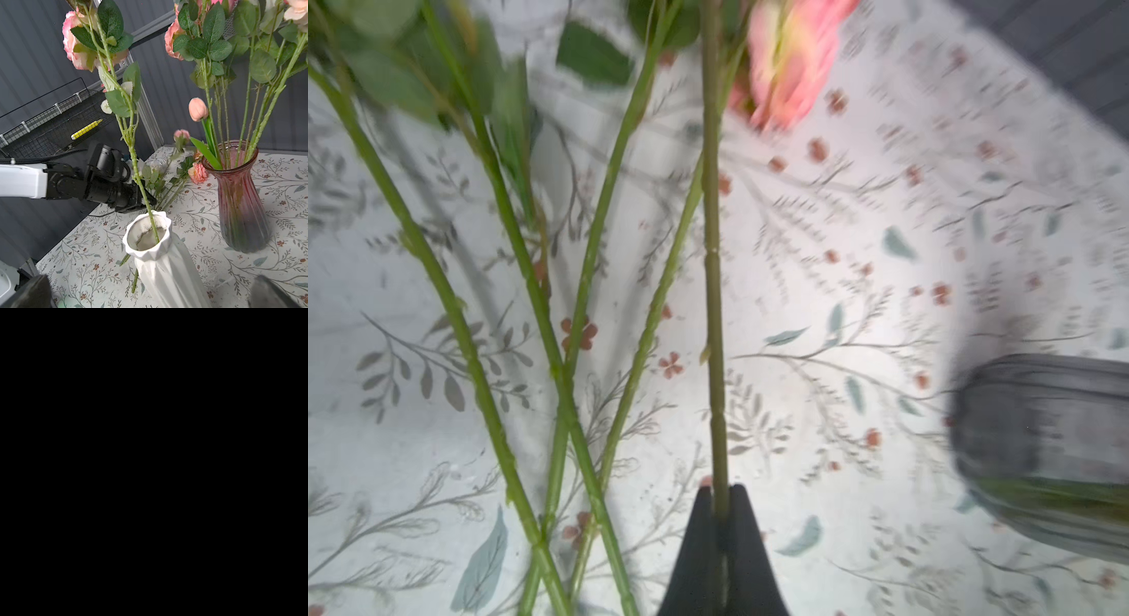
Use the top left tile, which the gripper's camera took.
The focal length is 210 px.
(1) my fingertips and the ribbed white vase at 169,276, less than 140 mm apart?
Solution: nope
